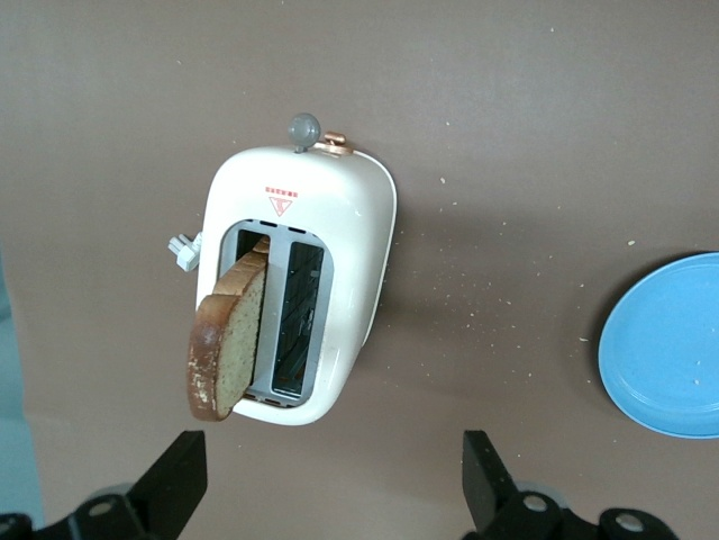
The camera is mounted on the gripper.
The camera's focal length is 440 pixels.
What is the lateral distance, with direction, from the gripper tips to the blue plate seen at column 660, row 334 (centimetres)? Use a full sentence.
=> Relative to the jaws, the side-to-side position of the blue plate is 31.5 cm to the right.
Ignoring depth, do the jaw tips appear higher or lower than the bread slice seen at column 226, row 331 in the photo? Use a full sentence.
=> In the photo, the jaw tips appear lower than the bread slice seen at column 226, row 331.
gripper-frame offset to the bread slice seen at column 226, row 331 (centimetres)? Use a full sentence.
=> Along the gripper's own axes, the bread slice seen at column 226, row 331 is offset from the fingertips by 7.6 cm to the left, 1.7 cm up and 11.2 cm forward.
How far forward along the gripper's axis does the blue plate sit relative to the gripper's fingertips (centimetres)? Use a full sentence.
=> Looking down the gripper's axis, the fingertips are behind the blue plate by 27.9 cm.
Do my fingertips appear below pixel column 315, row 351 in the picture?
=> Yes.
